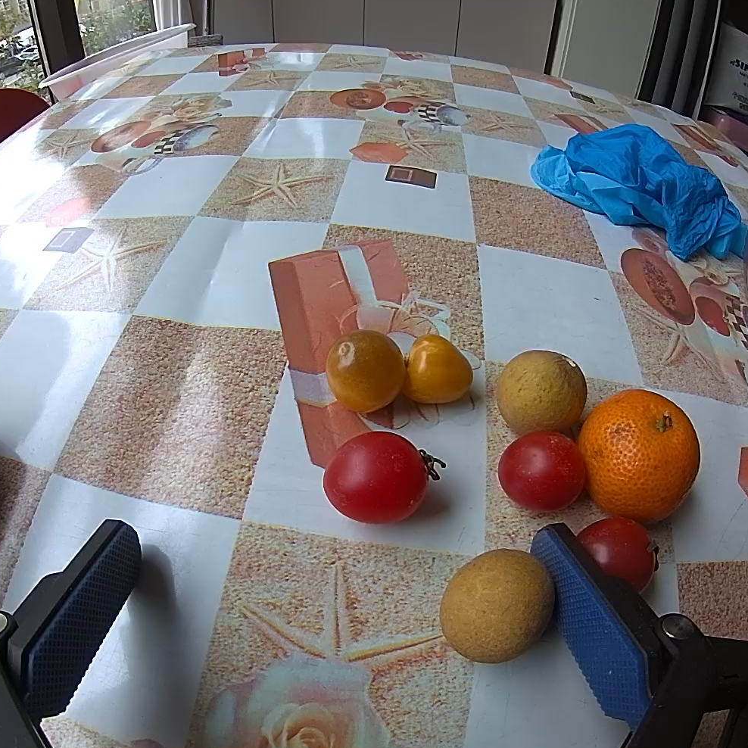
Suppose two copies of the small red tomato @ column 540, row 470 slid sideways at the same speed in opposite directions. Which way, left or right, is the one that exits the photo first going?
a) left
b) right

b)

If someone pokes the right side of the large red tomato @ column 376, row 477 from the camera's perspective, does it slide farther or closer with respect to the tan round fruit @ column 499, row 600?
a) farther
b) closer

a)

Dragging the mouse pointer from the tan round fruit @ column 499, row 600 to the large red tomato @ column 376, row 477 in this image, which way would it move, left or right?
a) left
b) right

a)

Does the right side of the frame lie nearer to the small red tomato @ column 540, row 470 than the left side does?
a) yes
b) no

a)

